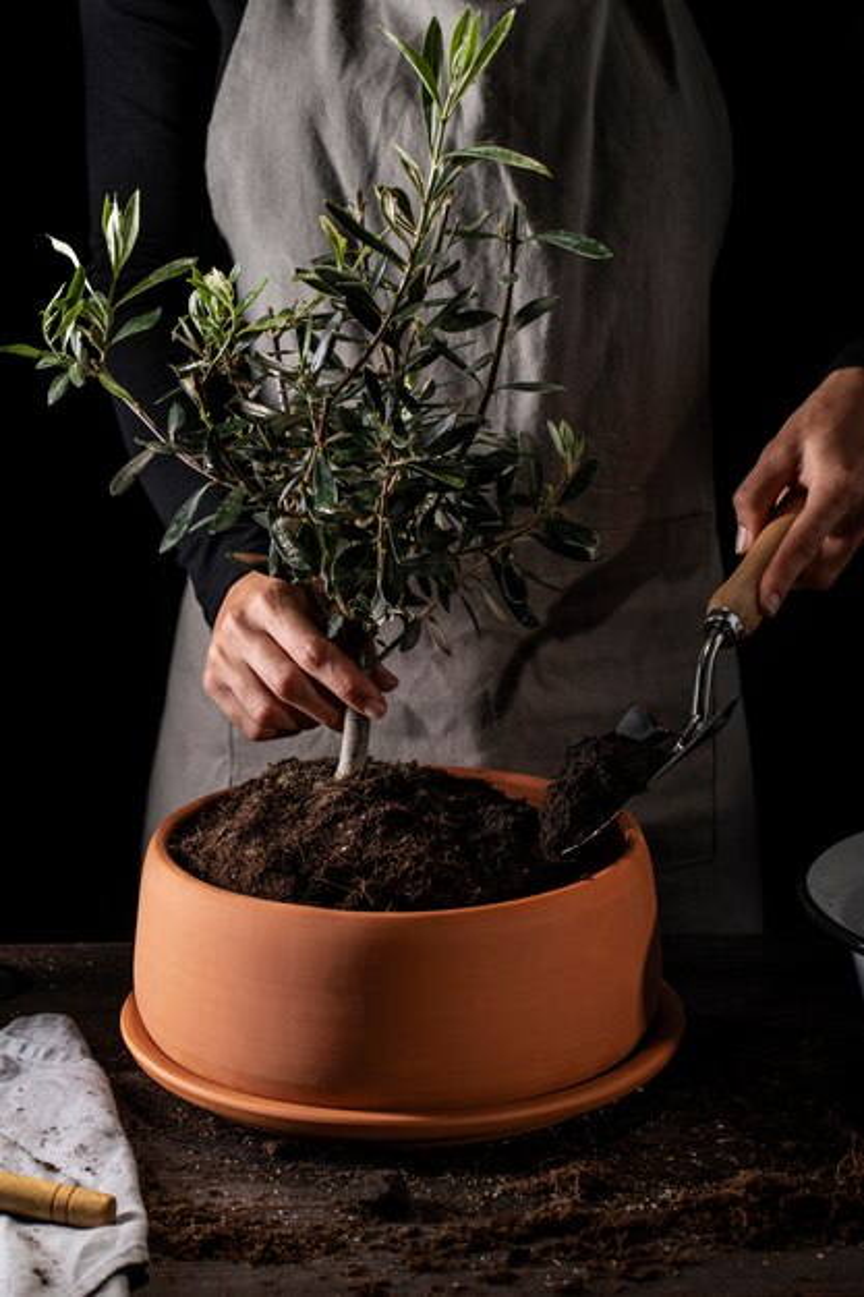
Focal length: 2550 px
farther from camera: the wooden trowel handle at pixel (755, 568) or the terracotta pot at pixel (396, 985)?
the wooden trowel handle

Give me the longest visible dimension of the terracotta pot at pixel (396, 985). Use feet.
0.9 ft

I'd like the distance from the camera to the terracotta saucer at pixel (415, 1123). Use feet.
4.5 ft

